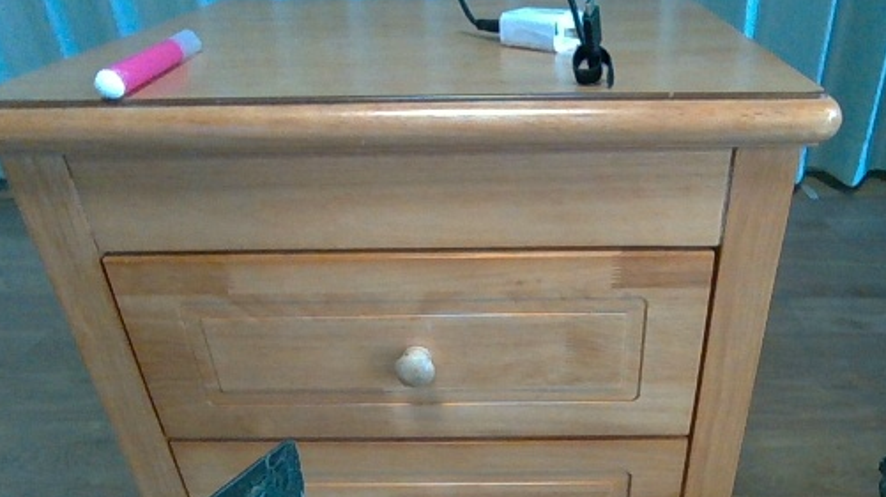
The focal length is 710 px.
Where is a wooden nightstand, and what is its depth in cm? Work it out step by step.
Location: (731, 329)
Opposite edges: (19, 204), (763, 332)
Size in pixels = √((763 − 19)² + (332 − 204)²) = 755 px
Physical size ≈ 45.4 cm
Depth = focal length × physical size / size in pixels = 710 × 45.4 / 755 = 42.7 cm
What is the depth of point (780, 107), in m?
0.370
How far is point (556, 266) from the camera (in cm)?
42.2
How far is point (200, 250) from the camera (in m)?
0.420
